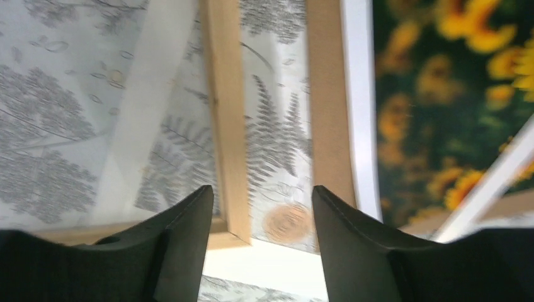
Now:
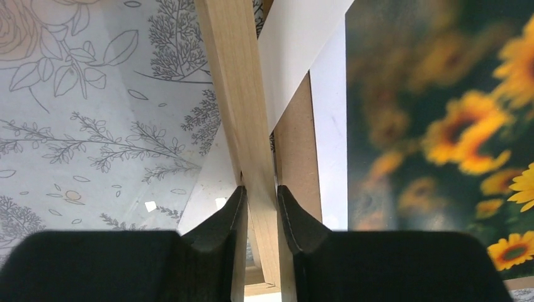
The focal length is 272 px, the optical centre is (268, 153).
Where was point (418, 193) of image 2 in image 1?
[435, 75]
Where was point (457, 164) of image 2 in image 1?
[467, 39]
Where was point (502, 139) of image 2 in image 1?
[507, 10]
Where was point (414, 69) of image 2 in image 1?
out of view
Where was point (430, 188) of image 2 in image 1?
[446, 69]
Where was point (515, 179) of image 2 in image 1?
[522, 60]
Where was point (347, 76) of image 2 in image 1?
out of view
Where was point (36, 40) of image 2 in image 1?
out of view
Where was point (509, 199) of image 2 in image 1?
[517, 86]
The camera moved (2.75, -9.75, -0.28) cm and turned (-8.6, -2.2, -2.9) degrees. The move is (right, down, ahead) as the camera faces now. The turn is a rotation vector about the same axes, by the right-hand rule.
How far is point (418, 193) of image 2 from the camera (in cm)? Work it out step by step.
In image 1: (435, 75)
Lens distortion: small
Corrected for the turn = (435, 75) rotated by (8.6, 2.2, 2.9) degrees = (465, 36)
Parallax in y = 36 - 193 = -157 px
Pixels from centre = 36 - 153 = -117 px
Depth = (focal length * move down - pixels from centre * move ahead) / parallax = (272 * (-9.75) - (-117) * (-0.28)) / (-157) = (-2652 - 32.76) / (-157) = -2684.76 / (-157) = 17.1 cm
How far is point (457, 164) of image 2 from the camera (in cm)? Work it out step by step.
In image 1: (467, 39)
Lens distortion: small
Corrected for the turn = (467, 39) rotated by (8.6, 2.2, 2.9) degrees = (507, -5)
Parallax in y = -5 - 164 = -169 px
Pixels from centre = -5 - 153 = -158 px
Depth = (focal length * move down - pixels from centre * move ahead) / parallax = (272 * (-9.75) - (-158) * (-0.28)) / (-169) = (-2652 - 44.24) / (-169) = -2696.24 / (-169) = 16.0 cm
